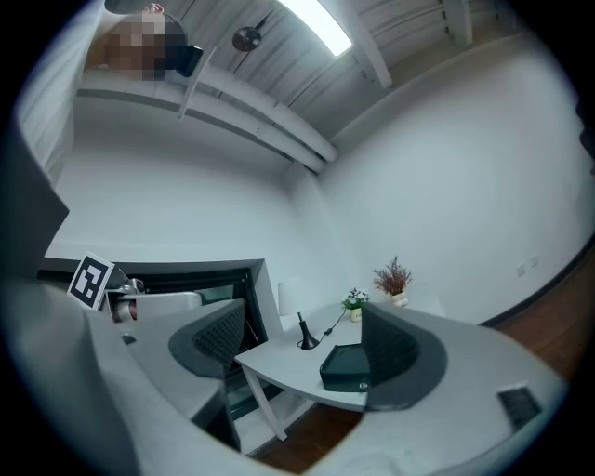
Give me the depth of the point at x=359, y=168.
Somewhere near 1.38 m.

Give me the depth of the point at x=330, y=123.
Somewhere near 1.47 m.

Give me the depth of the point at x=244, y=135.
Somewhere near 1.25 m.

